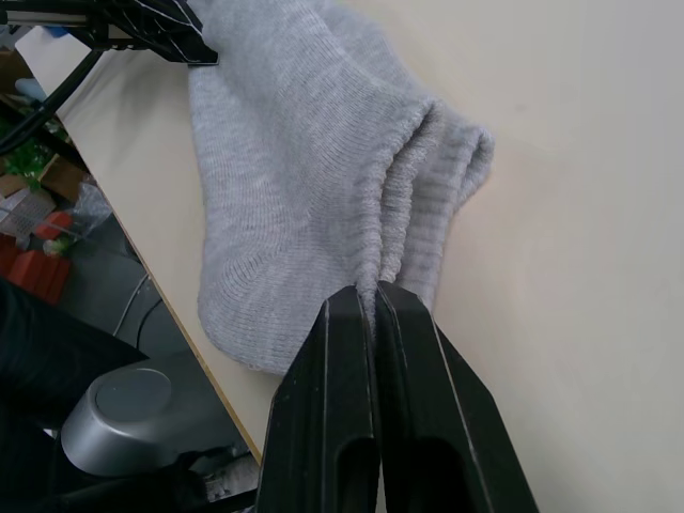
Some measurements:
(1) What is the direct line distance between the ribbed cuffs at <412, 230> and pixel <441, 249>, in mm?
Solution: 10 mm
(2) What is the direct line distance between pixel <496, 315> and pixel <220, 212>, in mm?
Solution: 103 mm
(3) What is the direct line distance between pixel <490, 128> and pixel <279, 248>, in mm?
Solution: 78 mm
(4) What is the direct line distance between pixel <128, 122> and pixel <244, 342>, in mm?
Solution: 231 mm
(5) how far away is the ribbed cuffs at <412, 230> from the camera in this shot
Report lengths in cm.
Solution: 12.0 cm
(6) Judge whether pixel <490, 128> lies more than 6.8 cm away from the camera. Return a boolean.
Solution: true
